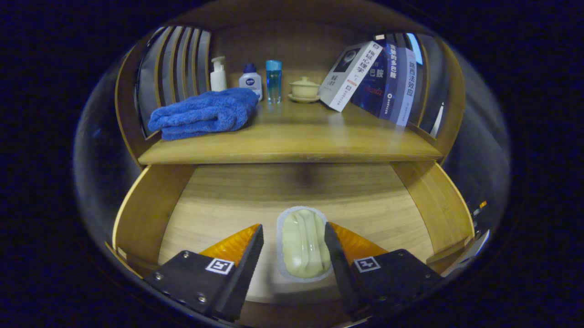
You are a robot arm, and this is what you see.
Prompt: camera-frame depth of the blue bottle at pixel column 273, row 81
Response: 31.0 centimeters

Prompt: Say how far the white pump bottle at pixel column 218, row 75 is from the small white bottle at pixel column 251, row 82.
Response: 10.0 centimeters

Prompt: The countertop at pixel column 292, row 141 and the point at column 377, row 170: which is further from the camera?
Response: the point at column 377, row 170

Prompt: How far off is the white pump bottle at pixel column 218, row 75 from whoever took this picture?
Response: 27.9 centimeters

